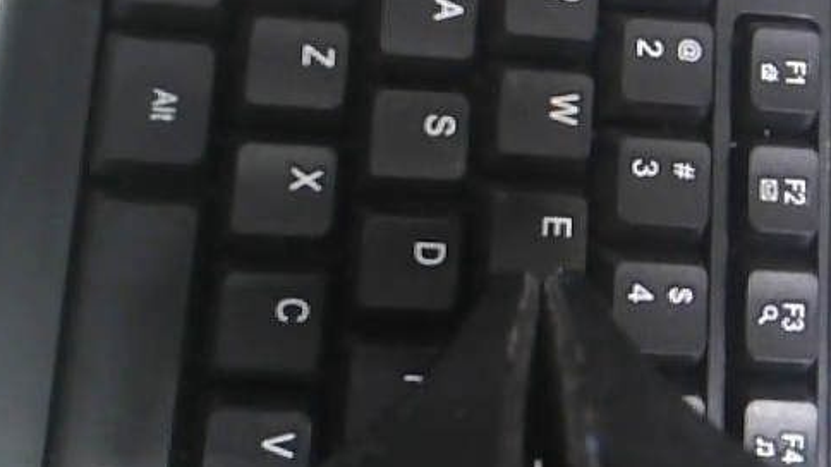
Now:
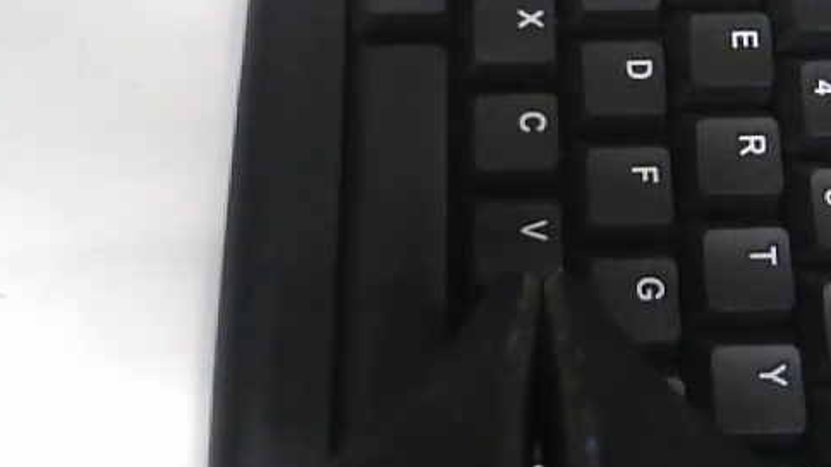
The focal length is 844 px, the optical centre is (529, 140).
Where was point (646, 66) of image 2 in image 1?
[436, 249]
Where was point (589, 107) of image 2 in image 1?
[361, 297]
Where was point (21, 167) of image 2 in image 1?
out of view
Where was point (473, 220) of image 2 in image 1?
[203, 427]
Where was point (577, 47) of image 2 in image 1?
[358, 219]
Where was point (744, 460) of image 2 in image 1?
on the gripper
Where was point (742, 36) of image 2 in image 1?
[552, 223]
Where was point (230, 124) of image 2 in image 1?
out of view
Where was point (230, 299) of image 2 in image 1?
out of view
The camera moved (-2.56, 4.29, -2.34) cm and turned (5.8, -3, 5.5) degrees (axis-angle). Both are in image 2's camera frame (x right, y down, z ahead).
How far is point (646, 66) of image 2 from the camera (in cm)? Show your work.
Match in image 1: (436, 249)
Lens distortion: small
Without the rotation = (436, 249) rotated by (-5.8, 3, -5.5) degrees = (494, 343)
Parallax in y = 343 - 66 = 277 px
Pixels from centre = 343 - 140 = 203 px
Depth = (focal length * move down - pixels from centre * move ahead) / parallax = (844 * 4.29 - 203 * (-2.34)) / 277 = (3620.76 - (-475.02)) / 277 = 4095.78 / 277 = 14.8 cm
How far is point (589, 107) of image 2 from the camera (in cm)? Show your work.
Match in image 1: (361, 297)
Lens distortion: small
Without the rotation = (361, 297) rotated by (-5.8, 3, -5.5) degrees = (423, 399)
Parallax in y = 399 - 107 = 292 px
Pixels from centre = 399 - 140 = 259 px
Depth = (focal length * move down - pixels from centre * move ahead) / parallax = (844 * 4.29 - 259 * (-2.34)) / 292 = (3620.76 - (-606.06)) / 292 = 4226.82 / 292 = 14.5 cm
